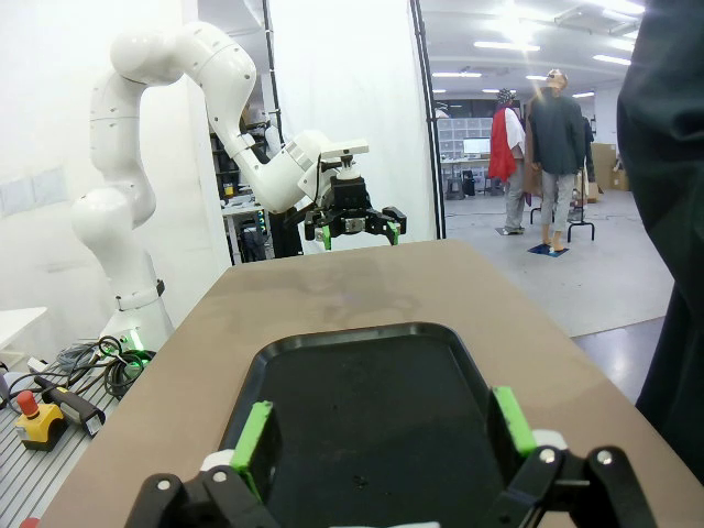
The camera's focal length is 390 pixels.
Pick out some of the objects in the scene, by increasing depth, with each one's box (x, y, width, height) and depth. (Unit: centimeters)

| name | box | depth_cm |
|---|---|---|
| black tray | [221, 323, 283, 205] | 36.6 |
| white table | [222, 204, 49, 61] | 296.1 |
| mannequin | [530, 69, 55, 184] | 302.8 |
| mannequin | [488, 89, 37, 146] | 379.3 |
| red cape | [488, 108, 29, 74] | 382.3 |
| computer monitor | [463, 139, 28, 16] | 567.8 |
| cardboard box | [592, 143, 24, 46] | 605.9 |
| cardboard box | [609, 169, 20, 22] | 619.7 |

